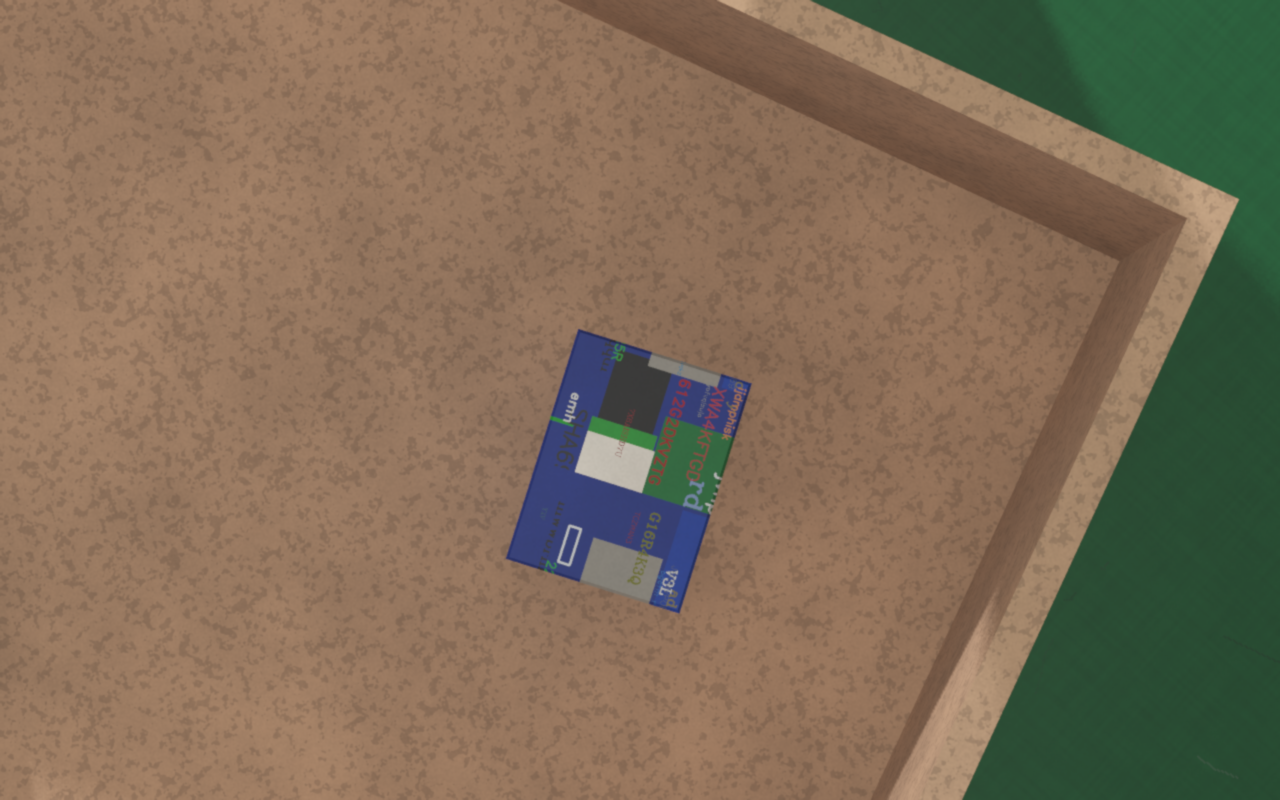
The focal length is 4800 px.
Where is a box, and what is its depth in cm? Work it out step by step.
Pixel: (628, 471)
Edges: (592, 585), (664, 356)
Span in the image = √((664 - 592)² + (585 - 356)²) = 240 px
True span ≈ 6.5 cm
Depth = focal length · true span / span in the image = 4800 · 6.5 / 240 = 130.0 cm
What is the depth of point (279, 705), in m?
1.353
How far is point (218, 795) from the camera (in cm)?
135.2
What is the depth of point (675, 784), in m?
1.353
